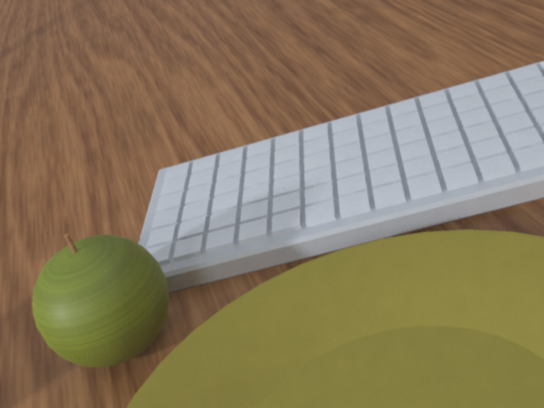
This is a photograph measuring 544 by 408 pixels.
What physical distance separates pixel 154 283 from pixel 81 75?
493 mm

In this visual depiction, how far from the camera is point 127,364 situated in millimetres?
415

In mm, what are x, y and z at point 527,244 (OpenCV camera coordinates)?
(114, 18, 367)

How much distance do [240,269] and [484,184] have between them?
13.5 cm

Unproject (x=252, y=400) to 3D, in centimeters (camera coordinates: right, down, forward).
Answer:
(-0.8, 8.5, 35.7)

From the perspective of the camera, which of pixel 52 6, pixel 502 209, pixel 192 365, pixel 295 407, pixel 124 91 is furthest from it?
pixel 52 6

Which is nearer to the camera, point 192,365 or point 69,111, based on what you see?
point 192,365

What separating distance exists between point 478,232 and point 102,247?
178mm

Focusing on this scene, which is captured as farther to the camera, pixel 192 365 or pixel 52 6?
pixel 52 6

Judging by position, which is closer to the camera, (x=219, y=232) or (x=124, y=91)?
(x=219, y=232)

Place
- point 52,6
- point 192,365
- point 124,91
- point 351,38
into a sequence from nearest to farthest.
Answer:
point 192,365
point 351,38
point 124,91
point 52,6

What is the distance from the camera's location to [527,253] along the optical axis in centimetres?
36.4

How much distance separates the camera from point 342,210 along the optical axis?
0.44 meters

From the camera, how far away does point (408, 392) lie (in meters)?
0.33

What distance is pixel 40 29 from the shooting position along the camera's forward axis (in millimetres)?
1060

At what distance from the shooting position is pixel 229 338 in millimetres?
383

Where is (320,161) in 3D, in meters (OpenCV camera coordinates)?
(0.029, -0.025, 0.491)

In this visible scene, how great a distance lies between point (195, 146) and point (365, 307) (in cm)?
26.4

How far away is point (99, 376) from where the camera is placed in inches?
16.29

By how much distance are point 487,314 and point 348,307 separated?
0.06 metres

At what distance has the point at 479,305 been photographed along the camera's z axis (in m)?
0.36

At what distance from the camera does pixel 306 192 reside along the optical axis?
466 millimetres

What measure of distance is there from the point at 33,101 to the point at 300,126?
0.35 m
